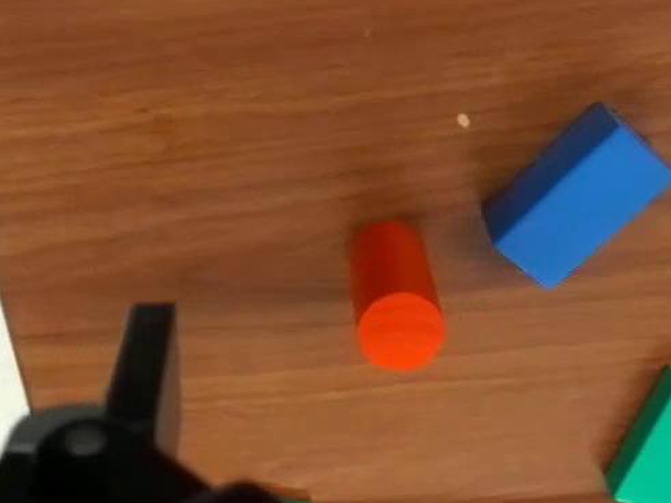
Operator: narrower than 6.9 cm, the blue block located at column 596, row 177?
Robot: yes
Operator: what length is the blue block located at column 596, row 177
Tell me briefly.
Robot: Lengthwise, the blue block located at column 596, row 177 comes in at around 6.0 cm.
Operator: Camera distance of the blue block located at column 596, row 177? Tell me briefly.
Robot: Measured from the camera, the blue block located at column 596, row 177 is 34.6 cm away.
